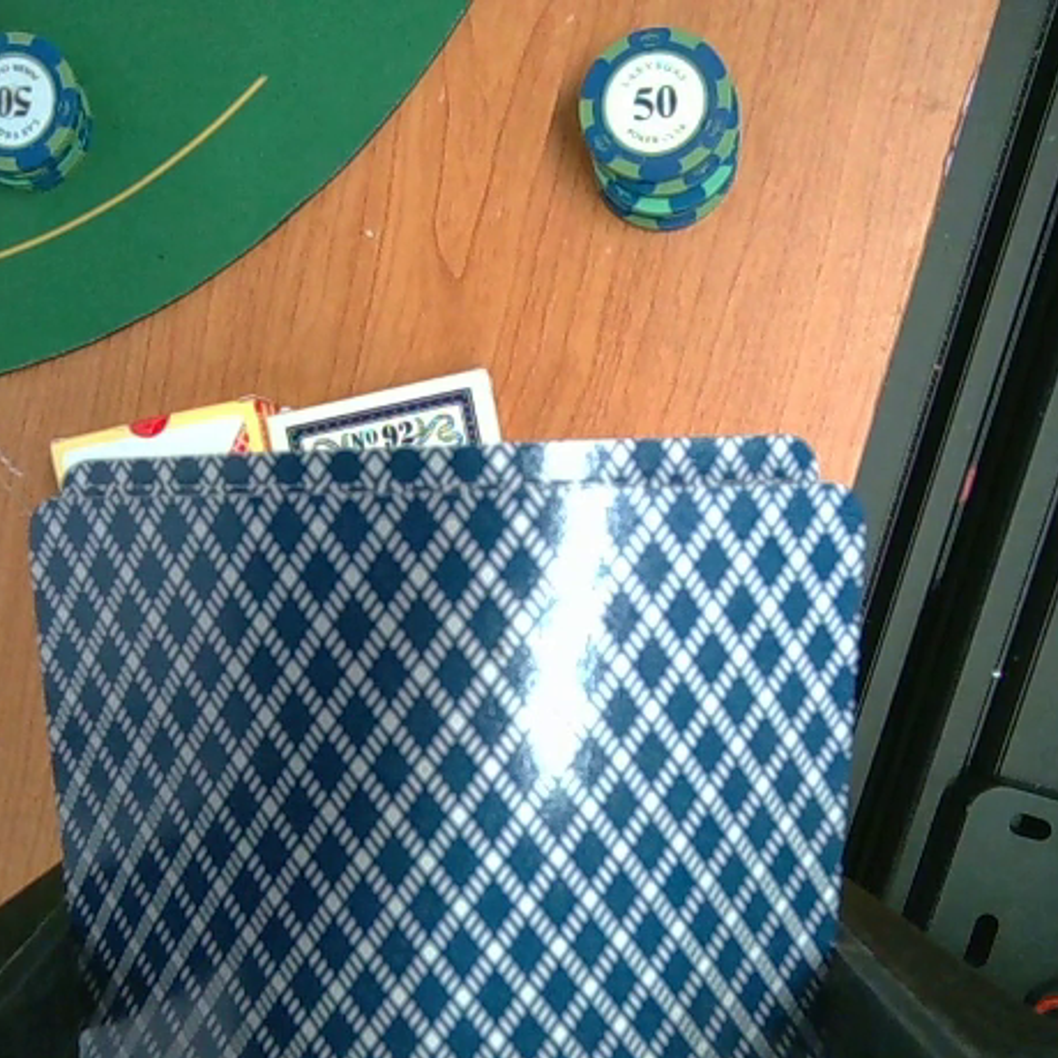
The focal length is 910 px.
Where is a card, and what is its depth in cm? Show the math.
Location: (434, 413)
Edge pixels: (269, 423), (495, 405)
Size in pixels = √((495 − 269)² + (423 − 405)²) = 227 px
Real size ≈ 6.4 cm
Depth = focal length × real size / size in pixels = 910 × 6.4 / 227 = 25.7 cm
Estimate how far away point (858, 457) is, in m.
0.254
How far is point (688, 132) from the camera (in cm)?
23.8
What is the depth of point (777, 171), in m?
0.252
